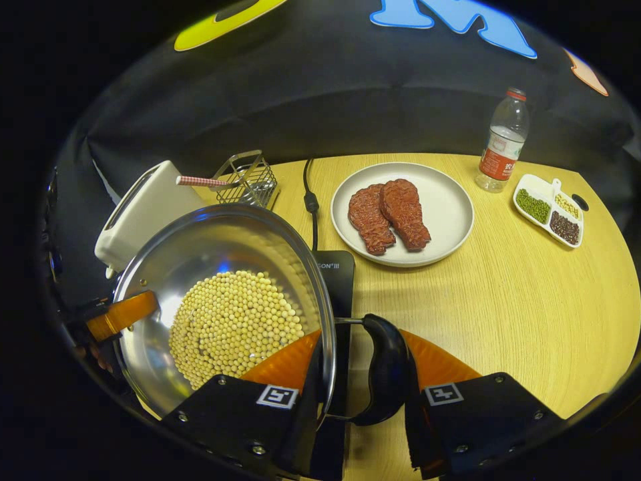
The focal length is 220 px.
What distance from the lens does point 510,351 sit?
0.444 ft

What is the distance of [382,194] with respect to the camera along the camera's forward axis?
279 mm

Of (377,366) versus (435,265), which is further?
(435,265)

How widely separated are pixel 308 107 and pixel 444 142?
290 millimetres

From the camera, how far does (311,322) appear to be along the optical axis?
152 millimetres

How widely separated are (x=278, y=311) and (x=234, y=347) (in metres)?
0.062

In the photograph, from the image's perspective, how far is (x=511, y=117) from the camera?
0.158 metres

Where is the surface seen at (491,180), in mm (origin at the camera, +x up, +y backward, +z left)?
(121, -260, -281)

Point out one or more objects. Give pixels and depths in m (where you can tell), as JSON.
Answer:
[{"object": "white toaster", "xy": [142, 211]}, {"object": "plate", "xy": [447, 207], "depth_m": 0.276}, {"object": "dark induction cooktop", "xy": [336, 273], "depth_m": 0.199}, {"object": "wire basket", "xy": [252, 178]}, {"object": "wooden counter", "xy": [515, 300], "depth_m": 0.169}, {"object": "divided dish", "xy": [549, 211]}]

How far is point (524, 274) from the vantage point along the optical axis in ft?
0.595

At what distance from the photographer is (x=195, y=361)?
157 mm

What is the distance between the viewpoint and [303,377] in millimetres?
76

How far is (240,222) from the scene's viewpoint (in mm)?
187

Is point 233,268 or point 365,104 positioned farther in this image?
point 365,104

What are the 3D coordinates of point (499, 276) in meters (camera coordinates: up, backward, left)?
(-0.052, -0.196, -0.223)

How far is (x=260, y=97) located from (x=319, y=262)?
370 mm

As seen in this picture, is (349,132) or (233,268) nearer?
(233,268)

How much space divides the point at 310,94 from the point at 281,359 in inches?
16.85
